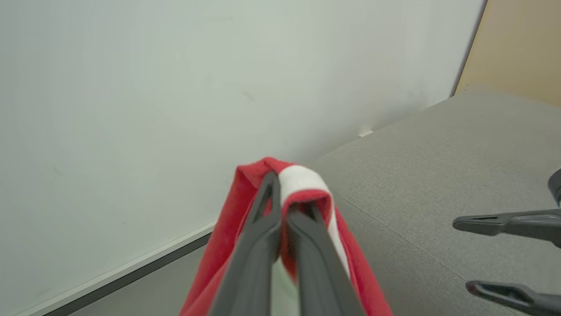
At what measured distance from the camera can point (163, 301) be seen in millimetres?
700

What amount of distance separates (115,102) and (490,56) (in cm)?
148.7

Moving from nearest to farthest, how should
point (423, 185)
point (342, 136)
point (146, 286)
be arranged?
point (423, 185) → point (146, 286) → point (342, 136)

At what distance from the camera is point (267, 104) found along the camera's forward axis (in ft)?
2.471

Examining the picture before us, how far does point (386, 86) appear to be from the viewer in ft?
3.552

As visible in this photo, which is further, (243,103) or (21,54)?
(243,103)

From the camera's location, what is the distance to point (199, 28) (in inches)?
21.84

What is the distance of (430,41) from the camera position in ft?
3.792

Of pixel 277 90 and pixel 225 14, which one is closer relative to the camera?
pixel 225 14

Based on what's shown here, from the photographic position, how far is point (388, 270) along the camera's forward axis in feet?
1.568

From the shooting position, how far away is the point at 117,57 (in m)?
0.485

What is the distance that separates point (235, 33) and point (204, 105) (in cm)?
17.6

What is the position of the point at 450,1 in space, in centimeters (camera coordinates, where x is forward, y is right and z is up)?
(111.9, 71.4, 65.4)

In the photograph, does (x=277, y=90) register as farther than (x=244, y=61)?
Yes

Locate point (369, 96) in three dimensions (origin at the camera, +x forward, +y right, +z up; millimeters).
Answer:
(1044, 341, 236)

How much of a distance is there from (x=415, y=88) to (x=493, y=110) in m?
0.444

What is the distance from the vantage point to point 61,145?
1.590 ft

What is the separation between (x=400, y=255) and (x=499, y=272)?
142mm

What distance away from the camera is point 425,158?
638 millimetres

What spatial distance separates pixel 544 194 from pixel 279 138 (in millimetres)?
621

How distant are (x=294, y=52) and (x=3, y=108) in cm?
61.6

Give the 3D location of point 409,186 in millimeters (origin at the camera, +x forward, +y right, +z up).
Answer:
(559, 265, -58)

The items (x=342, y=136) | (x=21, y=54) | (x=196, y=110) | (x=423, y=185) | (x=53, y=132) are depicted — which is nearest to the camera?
(x=21, y=54)
